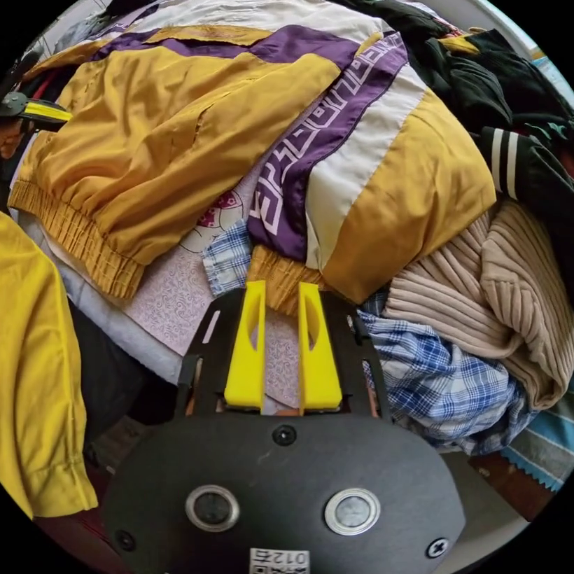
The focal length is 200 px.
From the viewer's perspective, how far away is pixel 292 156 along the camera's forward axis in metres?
0.157

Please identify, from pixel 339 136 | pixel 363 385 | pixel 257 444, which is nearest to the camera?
pixel 257 444

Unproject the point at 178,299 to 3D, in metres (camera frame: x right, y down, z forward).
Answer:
(-0.110, 0.013, 0.180)

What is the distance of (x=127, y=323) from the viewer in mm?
180

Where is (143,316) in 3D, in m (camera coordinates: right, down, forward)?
(-0.157, 0.033, 0.180)

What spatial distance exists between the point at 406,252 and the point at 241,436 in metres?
0.139

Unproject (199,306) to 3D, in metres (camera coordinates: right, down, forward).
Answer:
(-0.086, 0.019, 0.181)

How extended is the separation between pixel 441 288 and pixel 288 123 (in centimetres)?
18.5

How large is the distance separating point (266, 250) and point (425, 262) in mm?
127

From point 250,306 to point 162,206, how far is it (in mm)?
126

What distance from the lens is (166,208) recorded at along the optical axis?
0.141m

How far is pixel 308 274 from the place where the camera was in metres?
0.155

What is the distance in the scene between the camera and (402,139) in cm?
11.1

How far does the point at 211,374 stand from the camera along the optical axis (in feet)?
0.212

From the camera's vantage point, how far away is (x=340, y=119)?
0.149 m

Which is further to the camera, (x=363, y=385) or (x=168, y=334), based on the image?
(x=168, y=334)

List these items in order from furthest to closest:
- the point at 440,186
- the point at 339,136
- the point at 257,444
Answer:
the point at 339,136, the point at 440,186, the point at 257,444

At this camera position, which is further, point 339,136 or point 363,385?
point 339,136

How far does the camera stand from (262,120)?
0.123 meters

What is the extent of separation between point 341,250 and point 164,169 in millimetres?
166

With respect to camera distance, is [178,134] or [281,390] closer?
[178,134]

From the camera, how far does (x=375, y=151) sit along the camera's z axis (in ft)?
0.397

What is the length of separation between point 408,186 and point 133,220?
22.3 cm
